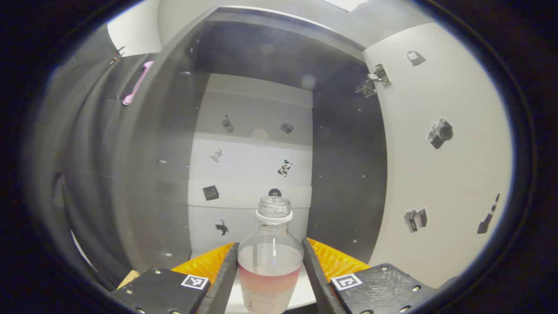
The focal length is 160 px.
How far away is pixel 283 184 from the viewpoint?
51.3cm

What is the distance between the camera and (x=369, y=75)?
297 millimetres

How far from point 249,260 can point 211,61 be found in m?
0.54

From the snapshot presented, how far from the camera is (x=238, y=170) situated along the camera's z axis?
18.47 inches

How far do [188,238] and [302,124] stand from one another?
1.894 ft

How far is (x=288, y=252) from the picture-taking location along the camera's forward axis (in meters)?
0.10

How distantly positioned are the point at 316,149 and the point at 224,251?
0.49 meters

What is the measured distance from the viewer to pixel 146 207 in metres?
0.13

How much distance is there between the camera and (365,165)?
1.102ft

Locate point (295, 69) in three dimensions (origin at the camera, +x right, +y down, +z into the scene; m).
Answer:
(0.054, -0.305, 0.424)

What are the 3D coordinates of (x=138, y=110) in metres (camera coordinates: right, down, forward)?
(-0.134, -0.053, 0.104)

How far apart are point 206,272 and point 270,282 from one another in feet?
0.18

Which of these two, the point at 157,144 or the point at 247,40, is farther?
the point at 247,40

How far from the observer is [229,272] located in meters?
0.08

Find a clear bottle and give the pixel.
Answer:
(270, 268)

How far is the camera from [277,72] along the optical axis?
1.508 ft

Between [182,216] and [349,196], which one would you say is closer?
[182,216]

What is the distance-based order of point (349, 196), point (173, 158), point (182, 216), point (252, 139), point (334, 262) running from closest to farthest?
point (334, 262) < point (173, 158) < point (182, 216) < point (349, 196) < point (252, 139)
